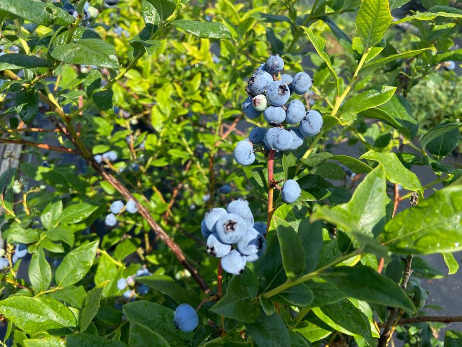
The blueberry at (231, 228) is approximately 1.6 cm in width.
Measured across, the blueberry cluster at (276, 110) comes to 5.1 cm.
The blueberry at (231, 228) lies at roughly 22.9 cm from the camera.
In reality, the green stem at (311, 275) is 0.3 cm wide.
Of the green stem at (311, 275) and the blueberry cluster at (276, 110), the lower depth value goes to the green stem.
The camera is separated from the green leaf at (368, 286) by 19.8 cm.
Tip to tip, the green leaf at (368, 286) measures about 4.5 cm.
